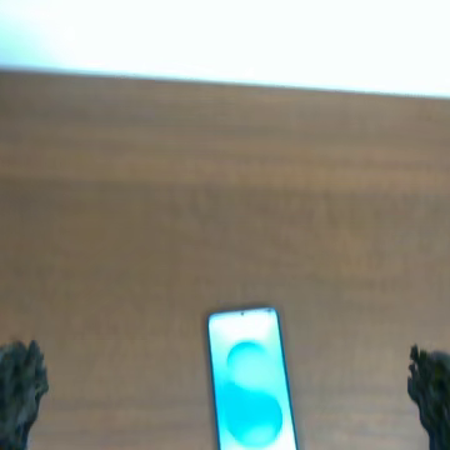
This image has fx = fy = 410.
1. How much does the wrist need to advance for the fingertips to be even with the phone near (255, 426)?
About 193 mm.
2. to point at the phone how must the gripper move in left right and up down
19 mm to the right, then 271 mm down.
